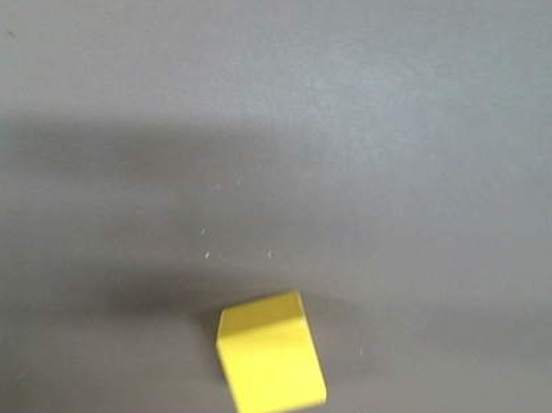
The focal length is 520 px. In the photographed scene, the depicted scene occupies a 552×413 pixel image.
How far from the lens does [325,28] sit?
0.30 meters

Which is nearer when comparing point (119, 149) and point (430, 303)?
point (119, 149)

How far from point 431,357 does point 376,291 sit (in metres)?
0.06

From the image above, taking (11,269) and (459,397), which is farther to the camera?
(459,397)

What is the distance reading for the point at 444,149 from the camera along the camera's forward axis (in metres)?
0.32

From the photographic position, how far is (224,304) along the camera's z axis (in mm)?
322

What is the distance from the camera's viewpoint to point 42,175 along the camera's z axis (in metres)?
0.31

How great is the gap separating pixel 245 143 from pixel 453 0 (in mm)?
140

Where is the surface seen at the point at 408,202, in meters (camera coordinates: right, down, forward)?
(0.078, -0.002, 0.318)

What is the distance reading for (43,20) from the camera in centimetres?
29.6

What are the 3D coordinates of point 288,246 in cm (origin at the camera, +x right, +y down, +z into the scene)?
(0.7, 2.5, 31.8)

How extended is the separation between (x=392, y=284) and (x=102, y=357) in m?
0.19

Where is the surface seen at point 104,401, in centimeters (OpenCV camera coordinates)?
(-11.2, 12.8, 32.5)

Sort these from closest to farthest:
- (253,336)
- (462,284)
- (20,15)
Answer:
(253,336)
(20,15)
(462,284)

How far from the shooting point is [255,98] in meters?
0.31

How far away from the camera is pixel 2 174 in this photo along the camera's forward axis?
12.00 inches

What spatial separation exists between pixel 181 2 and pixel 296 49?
0.232 feet

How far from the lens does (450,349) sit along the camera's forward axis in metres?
0.33

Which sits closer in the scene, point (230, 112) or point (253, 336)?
point (253, 336)

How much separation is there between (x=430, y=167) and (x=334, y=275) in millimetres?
85

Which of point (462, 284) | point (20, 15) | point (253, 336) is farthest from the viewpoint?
point (462, 284)

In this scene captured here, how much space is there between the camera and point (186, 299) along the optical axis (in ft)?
1.05

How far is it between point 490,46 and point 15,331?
0.33m
